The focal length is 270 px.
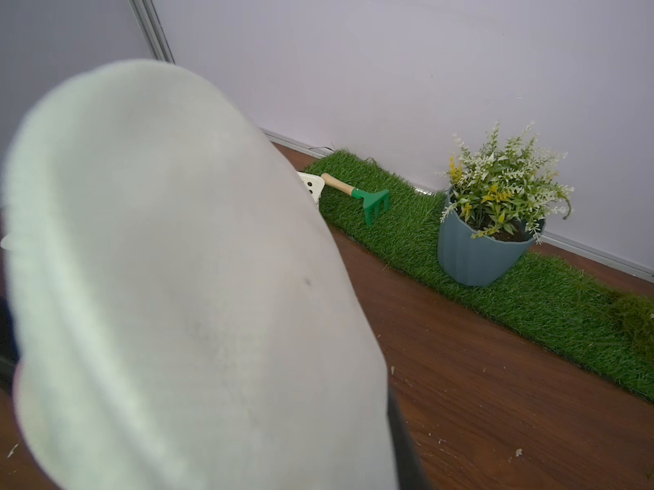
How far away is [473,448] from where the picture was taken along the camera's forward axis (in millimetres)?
302

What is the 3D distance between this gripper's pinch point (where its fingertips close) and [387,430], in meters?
0.024

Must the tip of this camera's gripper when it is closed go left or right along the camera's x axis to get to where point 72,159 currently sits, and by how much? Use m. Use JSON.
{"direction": "left", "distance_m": 0.053}

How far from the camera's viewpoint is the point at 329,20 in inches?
19.01

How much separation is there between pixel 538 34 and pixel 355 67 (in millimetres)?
286

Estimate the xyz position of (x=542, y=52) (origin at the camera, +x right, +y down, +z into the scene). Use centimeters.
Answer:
(29.4, -24.6, 34.3)

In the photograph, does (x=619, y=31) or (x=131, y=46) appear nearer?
(x=619, y=31)

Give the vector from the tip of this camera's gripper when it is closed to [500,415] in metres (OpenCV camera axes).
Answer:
(0.207, 0.151, 0.228)

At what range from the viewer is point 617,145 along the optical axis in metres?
0.351

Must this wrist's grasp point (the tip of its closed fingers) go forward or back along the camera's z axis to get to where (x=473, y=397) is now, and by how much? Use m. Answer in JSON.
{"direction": "forward", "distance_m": 0.242}

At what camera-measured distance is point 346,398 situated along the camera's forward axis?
0.075m

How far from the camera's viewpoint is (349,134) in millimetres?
601

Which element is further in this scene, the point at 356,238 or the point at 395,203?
the point at 395,203

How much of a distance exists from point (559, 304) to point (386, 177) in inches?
15.41

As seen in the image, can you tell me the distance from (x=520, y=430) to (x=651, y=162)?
1.301ft

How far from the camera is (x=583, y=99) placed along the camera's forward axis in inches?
13.55

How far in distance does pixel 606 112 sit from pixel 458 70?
212mm

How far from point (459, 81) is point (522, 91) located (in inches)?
3.69

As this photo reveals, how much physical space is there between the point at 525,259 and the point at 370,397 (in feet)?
1.663

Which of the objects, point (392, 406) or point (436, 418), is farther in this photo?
point (436, 418)

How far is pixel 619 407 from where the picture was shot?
0.316 metres

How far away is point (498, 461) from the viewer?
0.960ft

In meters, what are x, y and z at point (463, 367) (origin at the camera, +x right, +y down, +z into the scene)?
(0.191, 0.159, 0.361)

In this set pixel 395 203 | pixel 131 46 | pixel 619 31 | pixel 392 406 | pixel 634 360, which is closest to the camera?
pixel 392 406

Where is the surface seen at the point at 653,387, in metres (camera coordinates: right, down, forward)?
(0.433, 0.178, 0.311)

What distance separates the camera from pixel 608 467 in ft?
0.918

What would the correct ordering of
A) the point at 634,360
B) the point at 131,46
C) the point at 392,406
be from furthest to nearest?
the point at 131,46 > the point at 634,360 > the point at 392,406
